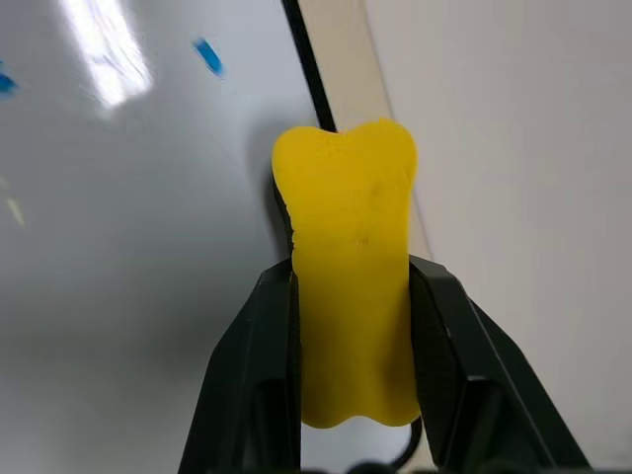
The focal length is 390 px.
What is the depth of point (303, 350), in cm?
8.4
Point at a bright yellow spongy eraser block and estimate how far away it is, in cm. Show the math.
Position in the image: (346, 183)
Edge pixels: (343, 132), (351, 416)
Size in pixels = √((351 - 343)² + (416 - 132)²) = 284 px
Physical size ≈ 6.4 cm
Distance from the camera = focal length × physical size / size in pixels = 390 × 6.4 / 284 = 8.8 cm
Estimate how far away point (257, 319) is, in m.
0.07
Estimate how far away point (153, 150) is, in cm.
9.1
